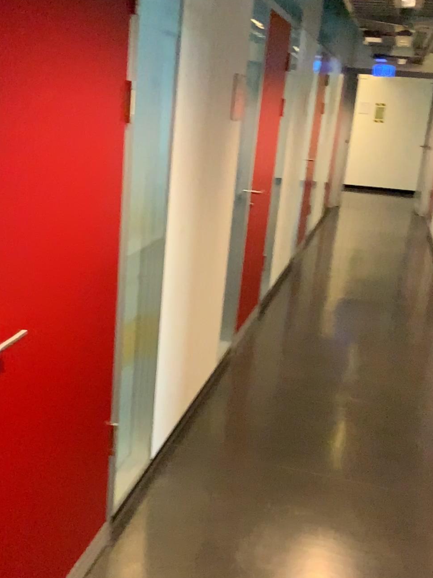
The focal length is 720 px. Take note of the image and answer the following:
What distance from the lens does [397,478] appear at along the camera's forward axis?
10.8ft

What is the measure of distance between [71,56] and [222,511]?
188 cm

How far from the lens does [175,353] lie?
126 inches

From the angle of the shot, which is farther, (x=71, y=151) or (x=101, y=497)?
(x=101, y=497)

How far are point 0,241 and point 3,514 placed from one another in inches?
27.2

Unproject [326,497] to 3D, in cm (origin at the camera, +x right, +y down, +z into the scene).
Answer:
(47, 90, 306)

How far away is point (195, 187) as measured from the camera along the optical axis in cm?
312

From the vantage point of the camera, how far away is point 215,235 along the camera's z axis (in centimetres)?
359

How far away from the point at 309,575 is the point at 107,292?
1246 millimetres

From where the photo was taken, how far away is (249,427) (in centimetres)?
365

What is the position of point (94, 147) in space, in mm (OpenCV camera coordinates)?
(-337, -389, 1986)

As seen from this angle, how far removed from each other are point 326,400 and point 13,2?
3.07 meters

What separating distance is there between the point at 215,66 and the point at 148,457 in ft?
5.71

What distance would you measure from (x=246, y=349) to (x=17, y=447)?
122 inches

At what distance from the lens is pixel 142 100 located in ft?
7.66

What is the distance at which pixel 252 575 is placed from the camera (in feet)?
8.16

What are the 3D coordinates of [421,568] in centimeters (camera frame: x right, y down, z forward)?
(75, 103, 263)

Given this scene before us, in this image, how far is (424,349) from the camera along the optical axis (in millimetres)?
5066

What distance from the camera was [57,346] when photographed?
1.92 meters
